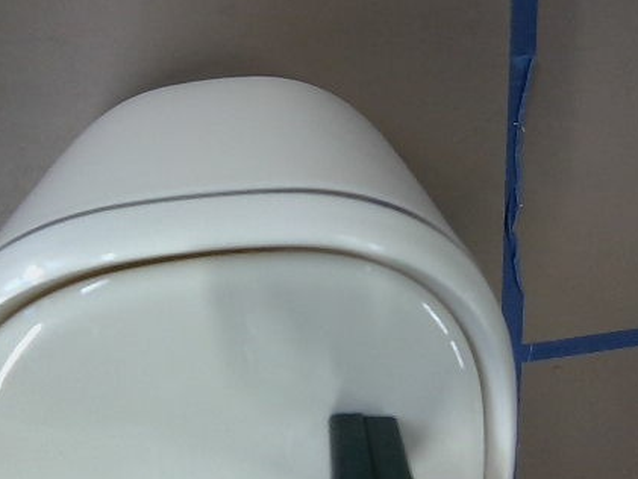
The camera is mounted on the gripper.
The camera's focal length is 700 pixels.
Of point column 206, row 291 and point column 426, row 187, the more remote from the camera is point column 426, row 187.
